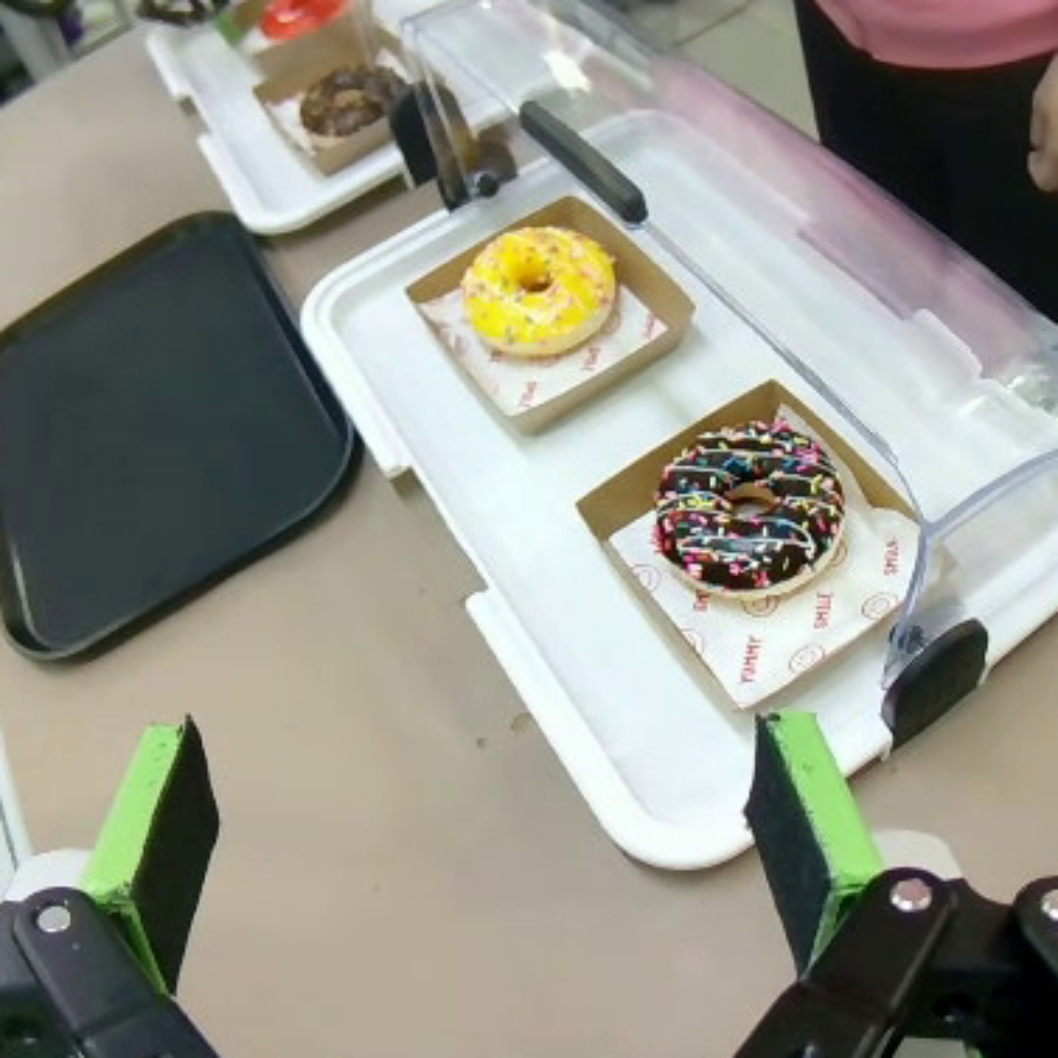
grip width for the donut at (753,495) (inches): 3.6
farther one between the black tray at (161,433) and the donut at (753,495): black tray
